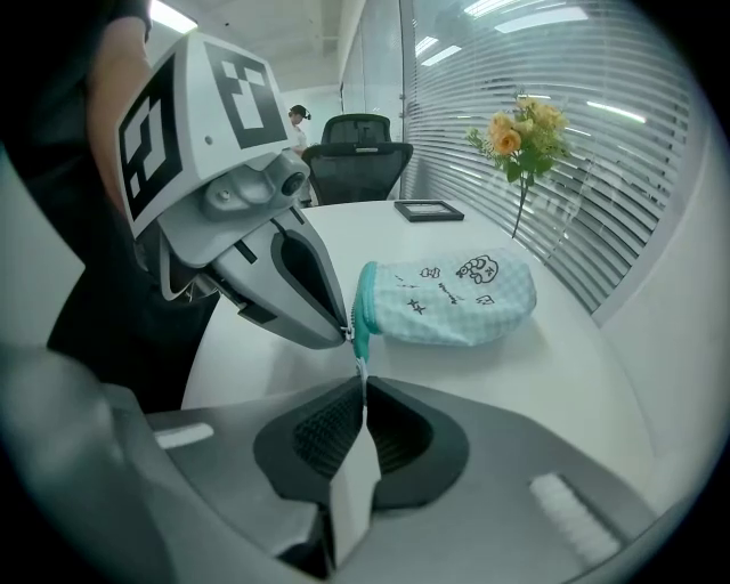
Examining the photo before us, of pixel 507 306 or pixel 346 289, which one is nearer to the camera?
pixel 507 306

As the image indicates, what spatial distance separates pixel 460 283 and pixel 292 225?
16.5cm

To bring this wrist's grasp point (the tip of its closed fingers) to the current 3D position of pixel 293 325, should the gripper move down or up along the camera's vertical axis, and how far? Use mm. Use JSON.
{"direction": "up", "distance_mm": 31}

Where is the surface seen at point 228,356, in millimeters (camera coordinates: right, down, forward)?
(-160, 76, 164)

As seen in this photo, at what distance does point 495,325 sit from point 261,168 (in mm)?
212

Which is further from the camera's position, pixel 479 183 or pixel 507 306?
pixel 479 183

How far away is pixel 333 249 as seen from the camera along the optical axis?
306 millimetres

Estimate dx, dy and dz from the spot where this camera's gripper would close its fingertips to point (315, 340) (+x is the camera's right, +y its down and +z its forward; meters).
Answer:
(-0.030, -0.017, 0.014)

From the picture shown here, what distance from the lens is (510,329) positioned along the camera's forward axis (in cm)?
13.4

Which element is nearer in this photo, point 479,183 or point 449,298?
point 449,298

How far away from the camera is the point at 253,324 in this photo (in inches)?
7.70

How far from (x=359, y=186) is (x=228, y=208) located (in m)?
0.899

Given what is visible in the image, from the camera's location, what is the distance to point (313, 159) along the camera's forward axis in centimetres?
60.1

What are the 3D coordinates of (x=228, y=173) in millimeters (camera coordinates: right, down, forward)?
(-69, -59, 63)

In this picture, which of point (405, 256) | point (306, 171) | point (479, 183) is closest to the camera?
point (306, 171)

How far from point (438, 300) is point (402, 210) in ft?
1.090

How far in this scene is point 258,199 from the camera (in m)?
0.080

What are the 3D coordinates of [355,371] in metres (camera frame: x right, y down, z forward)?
(-0.010, 0.077, 0.158)

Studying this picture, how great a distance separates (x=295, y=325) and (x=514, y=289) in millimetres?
193

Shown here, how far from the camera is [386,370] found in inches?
6.21

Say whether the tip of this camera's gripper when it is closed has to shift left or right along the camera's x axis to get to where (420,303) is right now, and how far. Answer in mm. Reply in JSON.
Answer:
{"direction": "right", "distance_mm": 58}

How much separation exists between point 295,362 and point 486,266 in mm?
226

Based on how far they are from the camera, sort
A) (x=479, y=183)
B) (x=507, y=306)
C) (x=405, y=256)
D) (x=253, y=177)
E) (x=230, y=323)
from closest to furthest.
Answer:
(x=253, y=177) → (x=507, y=306) → (x=230, y=323) → (x=405, y=256) → (x=479, y=183)

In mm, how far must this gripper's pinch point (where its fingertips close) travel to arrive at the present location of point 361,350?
33

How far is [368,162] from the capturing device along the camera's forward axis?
2.225 feet

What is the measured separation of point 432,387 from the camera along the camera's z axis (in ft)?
0.470

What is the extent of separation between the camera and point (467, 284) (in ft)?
0.537
